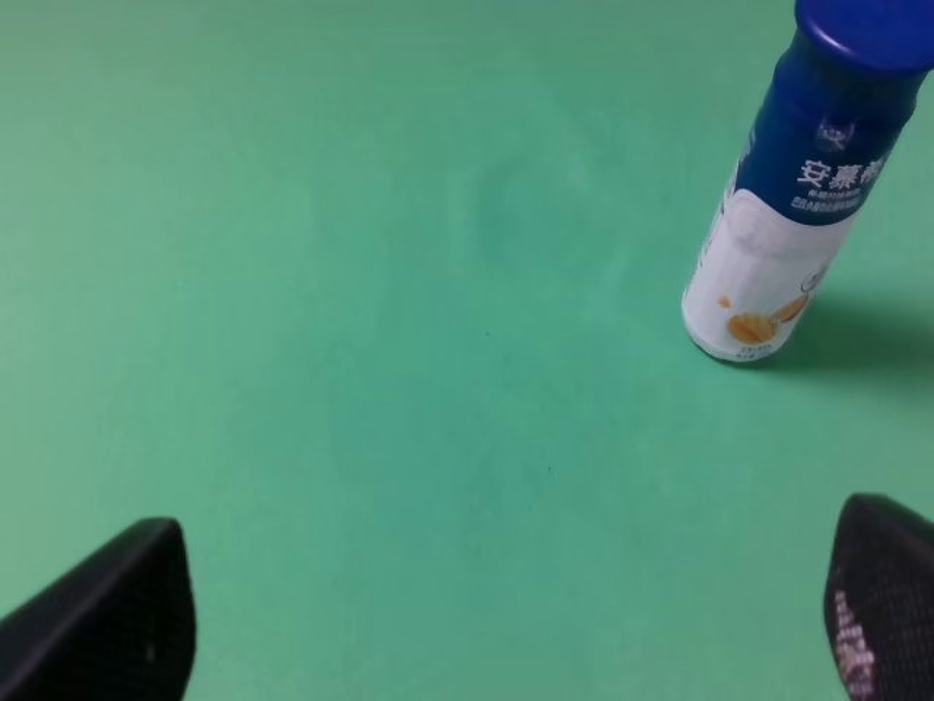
- What's the planar correction from the current tool axis to the bottle @ 796,190? Tell me briefly.
- Correction is 10.0 cm to the right and 1.3 cm up.
- Tell me how far into the scene the bottle @ 796,190 sits, measured from the camera. Tell me briefly.
- Maybe 28.5 cm.
